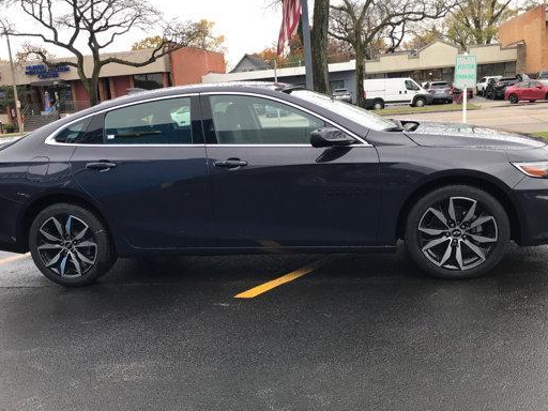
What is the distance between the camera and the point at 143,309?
444 cm

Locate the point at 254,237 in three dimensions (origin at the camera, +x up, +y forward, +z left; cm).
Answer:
(-26, 461, 16)

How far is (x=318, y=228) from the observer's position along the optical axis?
4.50 metres

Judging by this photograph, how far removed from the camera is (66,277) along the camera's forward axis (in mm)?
4979

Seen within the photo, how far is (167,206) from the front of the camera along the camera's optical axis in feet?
15.3

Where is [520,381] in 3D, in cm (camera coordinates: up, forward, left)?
(-94, 306, -132)

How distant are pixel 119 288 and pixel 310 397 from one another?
2.51 metres

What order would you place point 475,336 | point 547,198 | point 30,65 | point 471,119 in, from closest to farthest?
point 475,336 → point 547,198 → point 471,119 → point 30,65

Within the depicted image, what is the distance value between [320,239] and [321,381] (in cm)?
151

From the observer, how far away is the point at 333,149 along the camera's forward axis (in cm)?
442

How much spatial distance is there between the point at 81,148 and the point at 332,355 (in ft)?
9.15

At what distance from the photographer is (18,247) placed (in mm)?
5008

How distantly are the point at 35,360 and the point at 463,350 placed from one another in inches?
107

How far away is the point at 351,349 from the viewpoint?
355cm

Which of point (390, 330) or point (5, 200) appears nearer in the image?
point (390, 330)

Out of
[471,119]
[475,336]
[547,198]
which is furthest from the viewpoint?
[471,119]

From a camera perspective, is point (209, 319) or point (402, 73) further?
point (402, 73)

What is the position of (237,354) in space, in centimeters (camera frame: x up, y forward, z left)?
(-94, 358, 23)

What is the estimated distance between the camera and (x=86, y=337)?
3998 millimetres

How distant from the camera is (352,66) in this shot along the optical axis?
5343 centimetres

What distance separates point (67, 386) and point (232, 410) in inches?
41.6

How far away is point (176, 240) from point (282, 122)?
4.34 ft

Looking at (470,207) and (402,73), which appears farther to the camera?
(402,73)
